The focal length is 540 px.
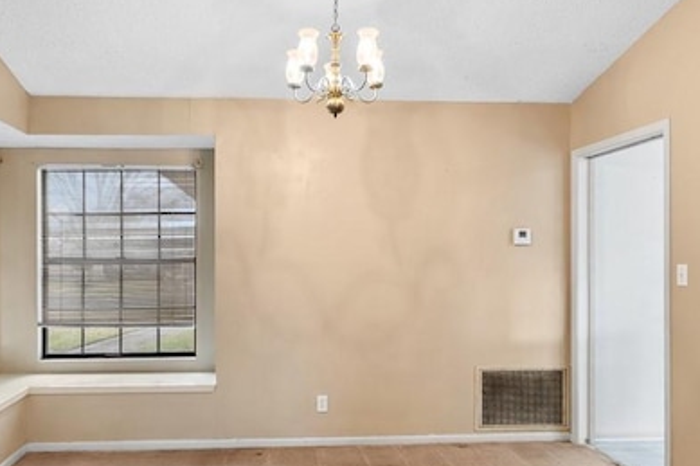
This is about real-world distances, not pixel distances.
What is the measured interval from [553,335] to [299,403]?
1952mm

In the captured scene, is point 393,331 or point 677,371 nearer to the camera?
point 677,371

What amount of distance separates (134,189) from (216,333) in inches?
56.4

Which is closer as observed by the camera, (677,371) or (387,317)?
(677,371)

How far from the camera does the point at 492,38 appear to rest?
3436mm

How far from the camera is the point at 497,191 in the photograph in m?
4.15

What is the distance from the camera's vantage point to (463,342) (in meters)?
4.06

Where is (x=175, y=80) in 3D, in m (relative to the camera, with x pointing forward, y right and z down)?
(3.53, -1.19, -1.03)

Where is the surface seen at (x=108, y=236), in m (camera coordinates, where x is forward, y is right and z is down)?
(4.17, -1.97, 0.03)

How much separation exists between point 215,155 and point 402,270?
164cm

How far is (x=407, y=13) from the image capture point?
314cm

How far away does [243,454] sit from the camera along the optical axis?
3.64 m

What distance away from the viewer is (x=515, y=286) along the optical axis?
163 inches

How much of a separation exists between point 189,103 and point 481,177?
220cm

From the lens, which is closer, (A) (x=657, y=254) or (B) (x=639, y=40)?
(B) (x=639, y=40)

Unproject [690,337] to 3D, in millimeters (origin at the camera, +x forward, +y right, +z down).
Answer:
(3145, 1813, 568)

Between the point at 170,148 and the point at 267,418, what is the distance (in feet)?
7.26

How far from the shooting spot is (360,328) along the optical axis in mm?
3909

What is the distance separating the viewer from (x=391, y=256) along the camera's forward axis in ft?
13.0

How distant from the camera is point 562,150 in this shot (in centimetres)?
426

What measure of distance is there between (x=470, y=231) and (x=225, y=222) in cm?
179
